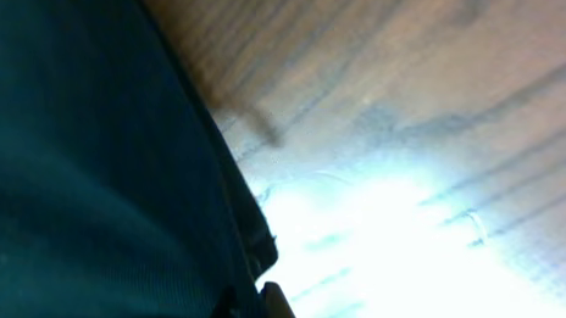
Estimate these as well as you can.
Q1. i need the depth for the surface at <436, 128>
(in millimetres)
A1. 165 millimeters

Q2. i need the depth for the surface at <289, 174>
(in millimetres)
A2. 171 millimeters

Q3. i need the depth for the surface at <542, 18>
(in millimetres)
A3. 152 millimeters

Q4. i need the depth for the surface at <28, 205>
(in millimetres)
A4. 170 millimeters

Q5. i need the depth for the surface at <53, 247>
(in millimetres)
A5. 174 millimeters

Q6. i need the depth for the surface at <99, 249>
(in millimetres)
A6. 172 millimeters

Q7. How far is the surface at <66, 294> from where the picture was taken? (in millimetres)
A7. 179 millimeters

